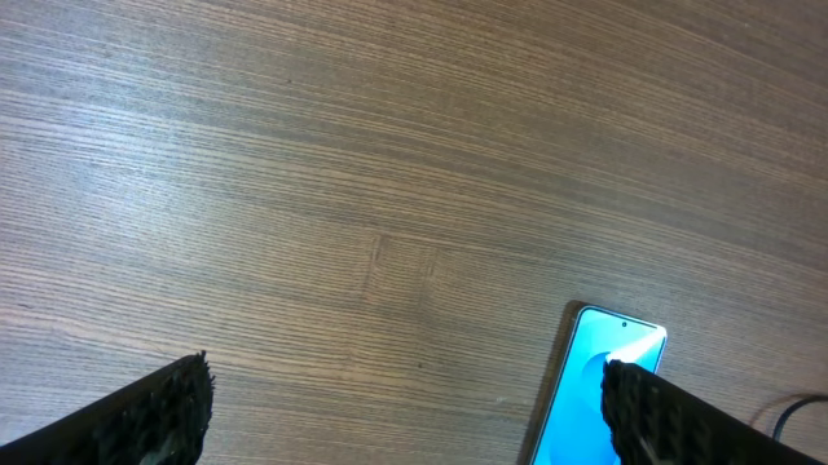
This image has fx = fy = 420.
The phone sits 0.238 m from the gripper's fingertips.
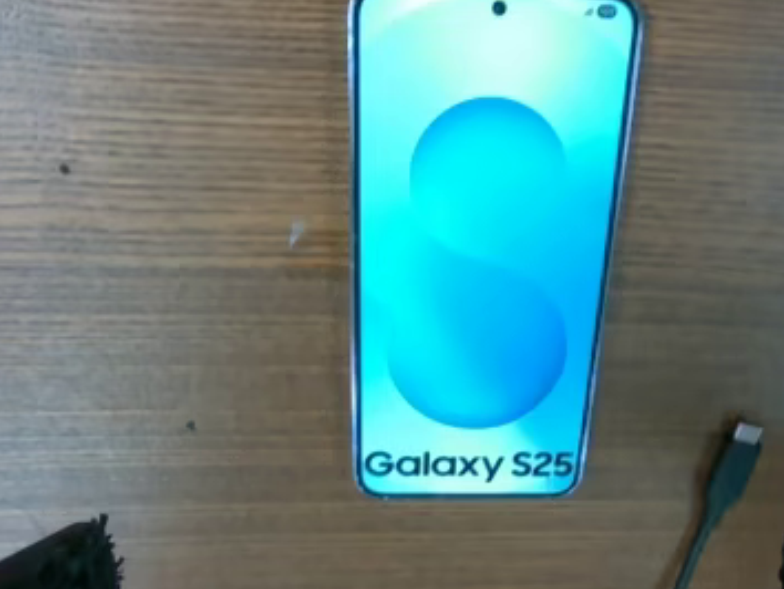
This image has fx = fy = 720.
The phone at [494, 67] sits 0.126 m from the gripper's fingertips.
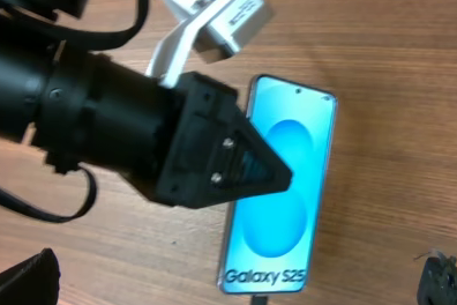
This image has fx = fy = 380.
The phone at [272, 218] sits 0.166 m from the gripper's fingertips.
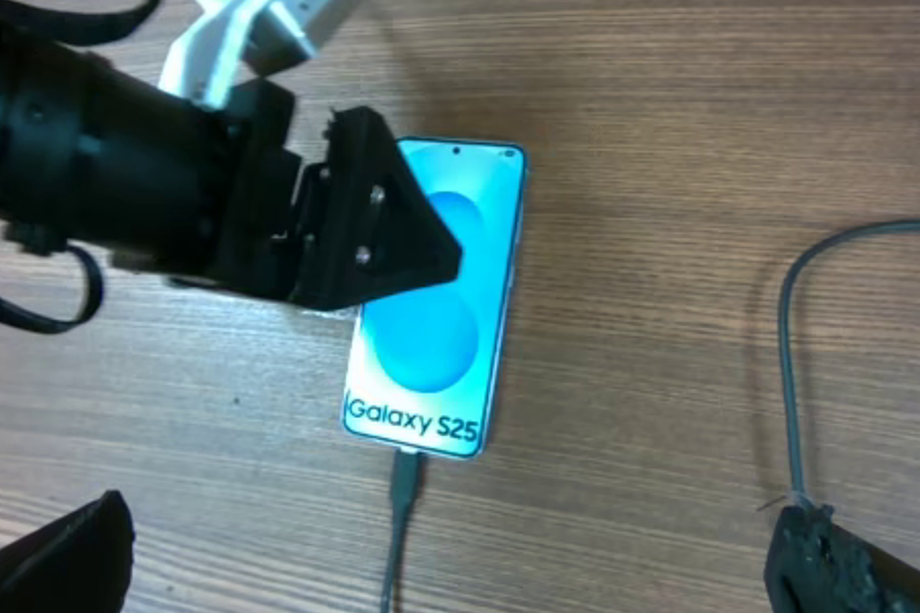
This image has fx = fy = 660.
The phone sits 0.216 m from the gripper's fingertips.
